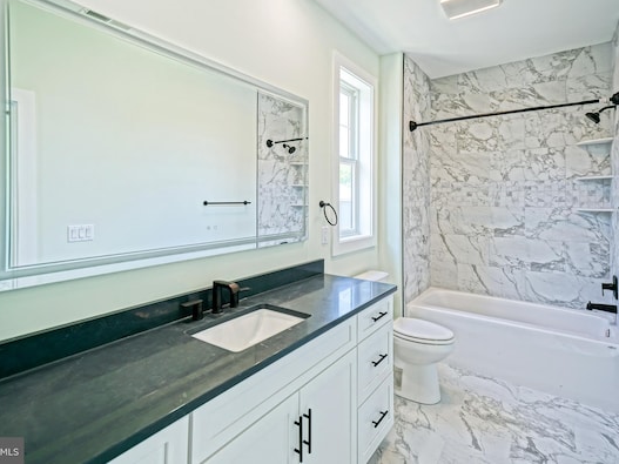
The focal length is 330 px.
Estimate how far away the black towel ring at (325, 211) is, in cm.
224.8
